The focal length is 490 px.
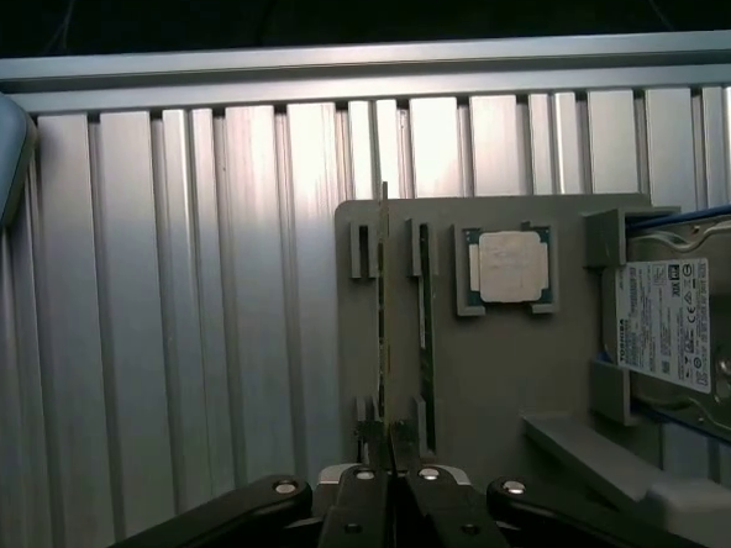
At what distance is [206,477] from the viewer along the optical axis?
12.11 inches

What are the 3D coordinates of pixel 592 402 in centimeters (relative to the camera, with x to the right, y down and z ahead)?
(14.6, 8.3, 31.2)

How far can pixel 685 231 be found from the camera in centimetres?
24.0

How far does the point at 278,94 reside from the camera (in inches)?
12.46

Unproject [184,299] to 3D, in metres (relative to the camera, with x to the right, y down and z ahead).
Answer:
(-0.116, 0.016, 0.310)

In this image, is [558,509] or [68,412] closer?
[558,509]

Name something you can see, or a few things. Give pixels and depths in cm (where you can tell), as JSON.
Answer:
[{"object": "hard drive", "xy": [666, 320], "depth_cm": 24.8}, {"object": "square processor", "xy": [508, 265], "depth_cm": 29.9}, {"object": "holder block", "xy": [482, 395], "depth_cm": 31.0}, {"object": "ribbed table", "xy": [185, 328], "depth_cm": 30.9}, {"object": "ram", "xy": [383, 303]}]

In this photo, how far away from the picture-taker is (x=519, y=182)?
322 mm

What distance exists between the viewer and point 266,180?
315mm

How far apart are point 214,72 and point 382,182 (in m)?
0.129

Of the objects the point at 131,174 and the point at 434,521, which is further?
the point at 131,174

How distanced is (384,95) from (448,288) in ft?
0.435

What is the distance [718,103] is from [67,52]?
1314mm

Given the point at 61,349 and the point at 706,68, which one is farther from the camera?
the point at 706,68

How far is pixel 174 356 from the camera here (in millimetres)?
309

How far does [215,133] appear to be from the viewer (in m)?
0.320

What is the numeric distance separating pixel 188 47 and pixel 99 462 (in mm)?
1082

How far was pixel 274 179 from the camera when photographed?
315 mm
